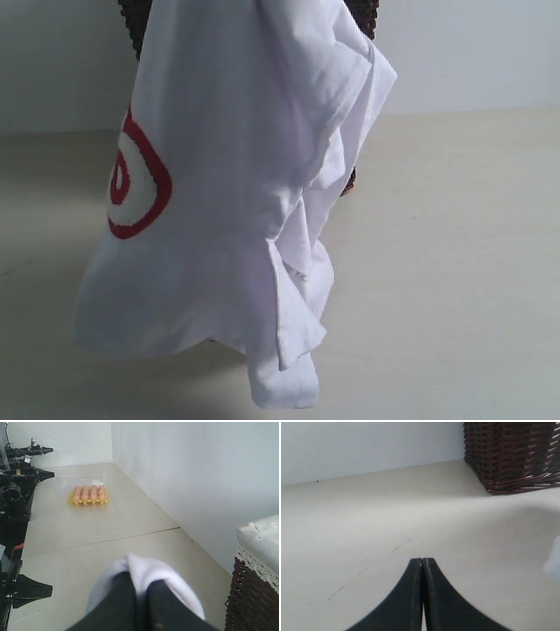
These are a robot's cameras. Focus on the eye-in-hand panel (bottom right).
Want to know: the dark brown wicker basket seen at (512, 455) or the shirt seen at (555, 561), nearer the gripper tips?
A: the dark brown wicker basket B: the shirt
B
